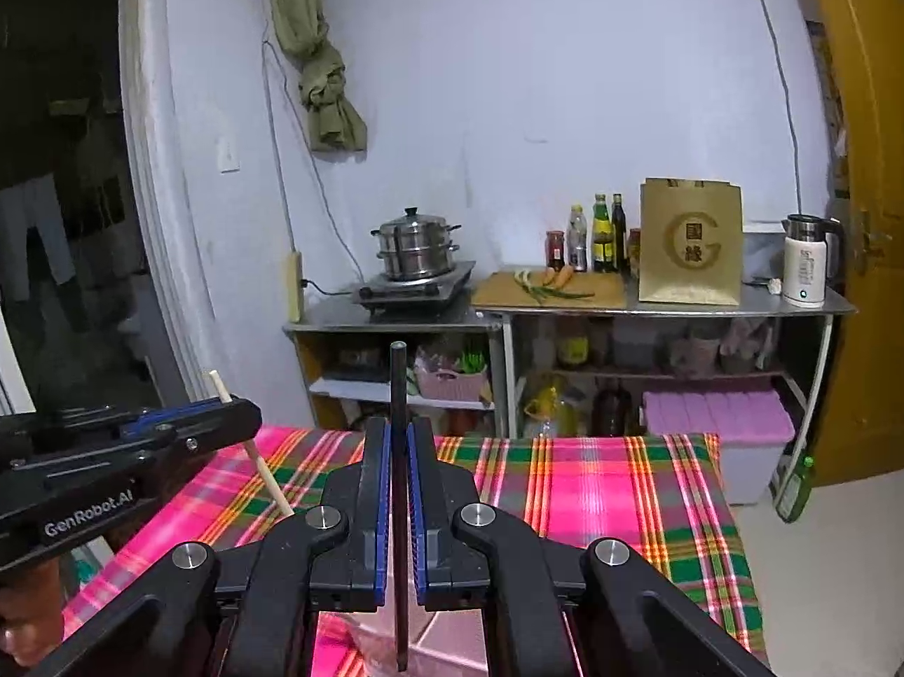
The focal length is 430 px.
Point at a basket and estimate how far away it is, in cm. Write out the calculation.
Pixel: (437, 385)
Edge pixels: (417, 384), (483, 386)
Span in pixels = sqrt((483 - 417)^2 + (386 - 384)^2) = 66 px
Physical span: about 20.6 cm
Distance = focal length * physical span / span in pixels = 430 * 20.6 / 66 = 134.2 cm
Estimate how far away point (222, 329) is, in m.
1.222
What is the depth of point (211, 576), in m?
0.061
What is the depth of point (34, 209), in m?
1.856
